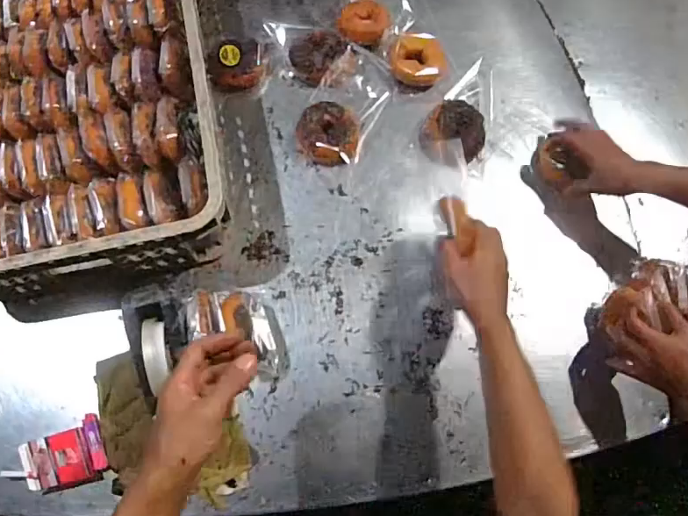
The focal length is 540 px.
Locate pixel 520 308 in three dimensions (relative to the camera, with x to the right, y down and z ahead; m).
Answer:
(0.248, 0.067, 0.720)

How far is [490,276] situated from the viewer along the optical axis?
0.58 m

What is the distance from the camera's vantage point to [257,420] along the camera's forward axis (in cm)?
65.5

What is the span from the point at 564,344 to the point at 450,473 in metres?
0.23

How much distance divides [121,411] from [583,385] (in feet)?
2.08

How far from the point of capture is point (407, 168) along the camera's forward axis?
0.77 meters

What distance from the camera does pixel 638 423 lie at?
0.68 meters

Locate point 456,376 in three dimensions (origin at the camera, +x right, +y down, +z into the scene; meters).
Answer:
(0.152, 0.152, 0.691)

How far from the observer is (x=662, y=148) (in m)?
0.80

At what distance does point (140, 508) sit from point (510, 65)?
84.5cm

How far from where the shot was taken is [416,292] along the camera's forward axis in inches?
28.49

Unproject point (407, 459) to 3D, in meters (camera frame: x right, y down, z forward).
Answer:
(0.089, 0.250, 0.648)

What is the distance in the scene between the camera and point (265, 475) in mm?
632

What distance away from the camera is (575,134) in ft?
2.34

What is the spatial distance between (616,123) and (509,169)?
24.4 cm

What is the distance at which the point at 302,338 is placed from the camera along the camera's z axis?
0.69 metres
